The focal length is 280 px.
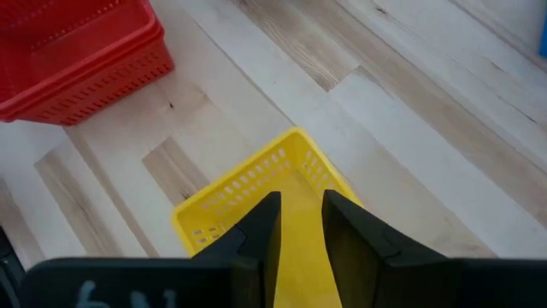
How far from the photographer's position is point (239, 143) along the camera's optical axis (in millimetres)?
266

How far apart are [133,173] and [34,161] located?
0.113 metres

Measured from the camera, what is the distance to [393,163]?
0.803 ft

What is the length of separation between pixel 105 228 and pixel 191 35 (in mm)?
214

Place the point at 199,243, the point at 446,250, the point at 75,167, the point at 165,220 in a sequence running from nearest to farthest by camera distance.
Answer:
the point at 199,243
the point at 446,250
the point at 165,220
the point at 75,167

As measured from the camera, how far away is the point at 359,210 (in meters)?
0.087

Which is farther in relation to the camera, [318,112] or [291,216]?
[318,112]

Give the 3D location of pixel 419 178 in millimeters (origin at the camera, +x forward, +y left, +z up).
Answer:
(239, -123, -20)

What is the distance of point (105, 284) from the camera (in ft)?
0.122

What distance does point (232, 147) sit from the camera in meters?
0.266

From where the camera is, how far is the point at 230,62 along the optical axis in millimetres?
289

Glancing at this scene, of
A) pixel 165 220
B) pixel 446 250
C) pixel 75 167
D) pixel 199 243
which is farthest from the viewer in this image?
pixel 75 167

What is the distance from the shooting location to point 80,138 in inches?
11.30

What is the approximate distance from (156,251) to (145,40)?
0.596ft

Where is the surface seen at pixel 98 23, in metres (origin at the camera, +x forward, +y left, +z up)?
(0.306, 0.195, 0.145)

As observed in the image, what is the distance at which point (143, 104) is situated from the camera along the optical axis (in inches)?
11.35

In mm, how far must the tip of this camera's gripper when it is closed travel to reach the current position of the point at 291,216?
137

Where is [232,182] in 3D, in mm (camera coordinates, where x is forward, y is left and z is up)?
(206, 32, -20)

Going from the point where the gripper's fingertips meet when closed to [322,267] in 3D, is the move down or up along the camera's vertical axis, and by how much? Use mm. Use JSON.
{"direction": "down", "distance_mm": 74}

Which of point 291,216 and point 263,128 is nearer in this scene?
point 291,216

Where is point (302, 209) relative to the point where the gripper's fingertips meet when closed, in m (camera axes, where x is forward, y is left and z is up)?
(0.134, -0.014, -0.028)

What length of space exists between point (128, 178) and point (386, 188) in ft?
0.786

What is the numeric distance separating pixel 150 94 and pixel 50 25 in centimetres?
12.9

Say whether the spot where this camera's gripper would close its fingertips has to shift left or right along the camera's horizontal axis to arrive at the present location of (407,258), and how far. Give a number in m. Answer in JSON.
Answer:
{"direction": "right", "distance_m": 0.017}

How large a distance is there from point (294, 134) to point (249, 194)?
0.070 meters

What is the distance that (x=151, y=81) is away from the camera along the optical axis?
29.1 cm

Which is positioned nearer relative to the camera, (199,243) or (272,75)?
(199,243)
